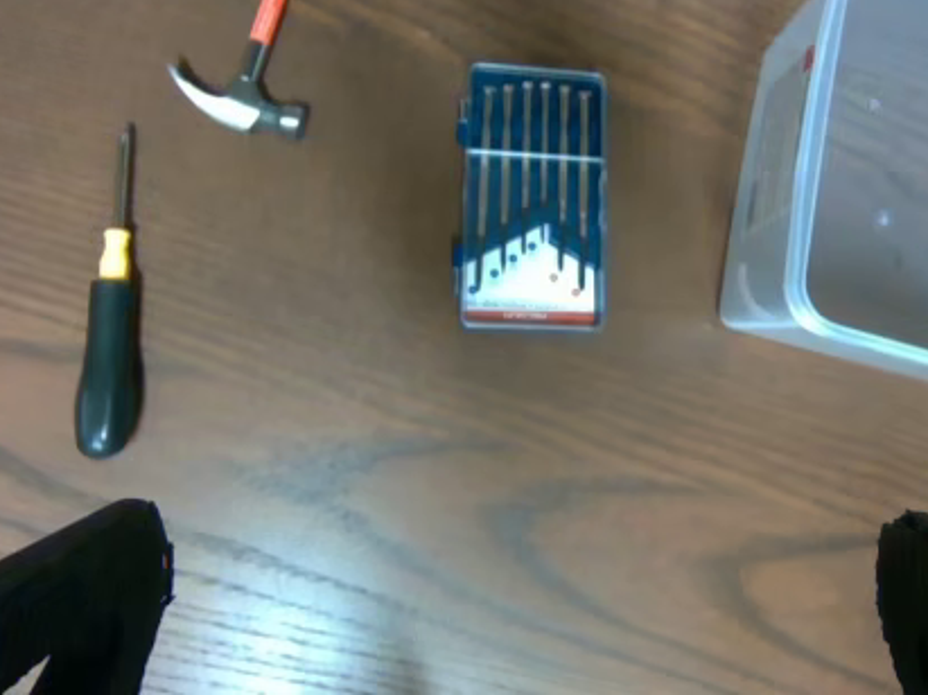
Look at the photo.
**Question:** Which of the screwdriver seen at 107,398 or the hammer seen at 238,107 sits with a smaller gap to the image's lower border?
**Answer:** the screwdriver

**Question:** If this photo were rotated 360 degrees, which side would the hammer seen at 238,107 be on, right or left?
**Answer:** left

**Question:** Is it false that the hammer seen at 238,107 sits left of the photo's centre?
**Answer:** no

